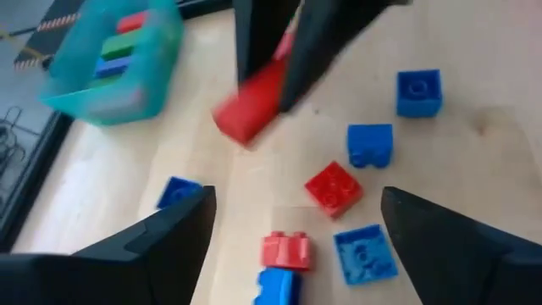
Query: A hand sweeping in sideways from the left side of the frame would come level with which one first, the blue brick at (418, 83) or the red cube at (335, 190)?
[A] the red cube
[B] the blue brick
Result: A
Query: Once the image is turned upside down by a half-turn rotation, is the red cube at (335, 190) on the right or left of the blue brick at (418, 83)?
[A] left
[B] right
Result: B
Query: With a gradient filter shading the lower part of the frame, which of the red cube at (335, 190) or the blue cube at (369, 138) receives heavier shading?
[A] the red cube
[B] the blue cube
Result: A
